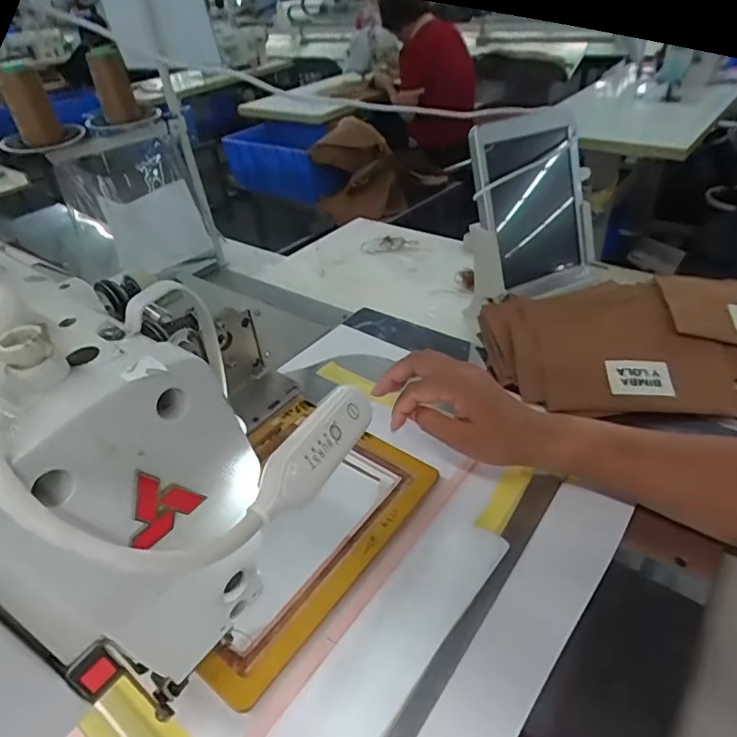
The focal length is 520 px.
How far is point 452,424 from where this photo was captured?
428mm

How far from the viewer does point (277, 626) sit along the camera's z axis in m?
0.357

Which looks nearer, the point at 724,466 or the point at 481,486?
the point at 724,466

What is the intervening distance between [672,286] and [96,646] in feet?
2.050

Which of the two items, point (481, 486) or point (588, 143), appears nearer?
point (481, 486)

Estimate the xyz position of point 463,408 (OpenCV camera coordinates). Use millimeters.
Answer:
(77, 32, 422)

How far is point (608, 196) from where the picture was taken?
1929 millimetres

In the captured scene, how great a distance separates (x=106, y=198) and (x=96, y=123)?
137 millimetres

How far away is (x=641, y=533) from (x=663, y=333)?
21.2 cm

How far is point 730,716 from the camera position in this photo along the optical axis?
0.307 meters

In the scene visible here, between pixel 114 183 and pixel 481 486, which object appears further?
pixel 114 183

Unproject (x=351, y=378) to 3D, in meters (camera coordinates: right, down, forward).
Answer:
(-0.019, 0.012, 0.596)

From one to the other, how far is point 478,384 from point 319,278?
0.485 meters

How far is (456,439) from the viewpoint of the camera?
16.84 inches

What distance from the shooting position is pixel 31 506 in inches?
6.40

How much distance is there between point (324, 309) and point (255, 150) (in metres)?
1.693

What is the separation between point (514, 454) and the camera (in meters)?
0.422

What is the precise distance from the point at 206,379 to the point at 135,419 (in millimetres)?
33

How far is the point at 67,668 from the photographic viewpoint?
8.62 inches

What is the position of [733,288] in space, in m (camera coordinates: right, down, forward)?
(0.420, -0.092, 0.603)

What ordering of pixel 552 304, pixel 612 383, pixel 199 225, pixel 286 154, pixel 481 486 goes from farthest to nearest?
pixel 286 154
pixel 199 225
pixel 552 304
pixel 612 383
pixel 481 486

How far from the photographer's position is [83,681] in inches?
8.79

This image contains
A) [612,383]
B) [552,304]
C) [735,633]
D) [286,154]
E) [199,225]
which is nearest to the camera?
[735,633]
